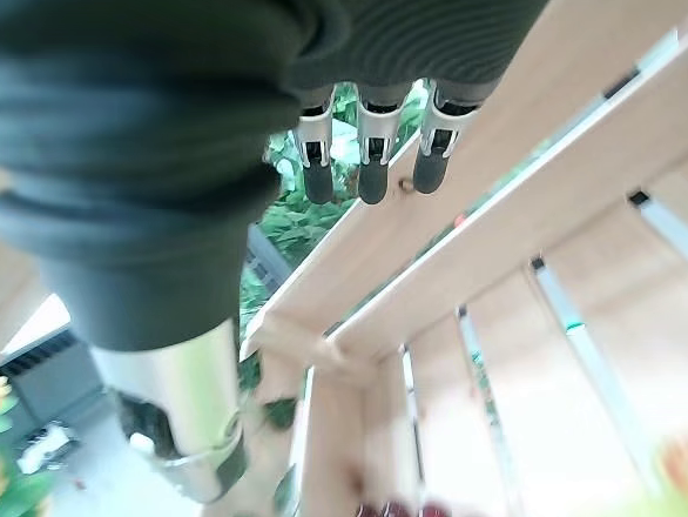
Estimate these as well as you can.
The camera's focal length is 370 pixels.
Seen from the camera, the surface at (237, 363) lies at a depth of 8.2 cm.
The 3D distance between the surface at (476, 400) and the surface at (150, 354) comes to 29.9 cm.
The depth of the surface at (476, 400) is 30.7 cm.
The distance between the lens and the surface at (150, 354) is 6.5 cm.
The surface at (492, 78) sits 10.5 cm from the camera.
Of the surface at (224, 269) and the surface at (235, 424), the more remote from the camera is the surface at (235, 424).
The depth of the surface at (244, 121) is 5.3 cm.
